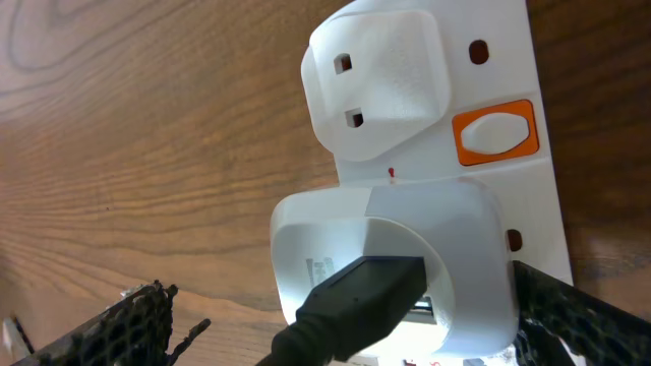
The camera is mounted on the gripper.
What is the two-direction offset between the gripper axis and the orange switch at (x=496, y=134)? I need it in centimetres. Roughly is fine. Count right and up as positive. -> 5, 4
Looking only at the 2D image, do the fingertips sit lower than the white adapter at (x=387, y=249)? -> yes
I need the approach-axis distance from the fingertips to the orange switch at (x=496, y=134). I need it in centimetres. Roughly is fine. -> 2
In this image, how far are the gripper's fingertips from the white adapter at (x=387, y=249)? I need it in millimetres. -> 29
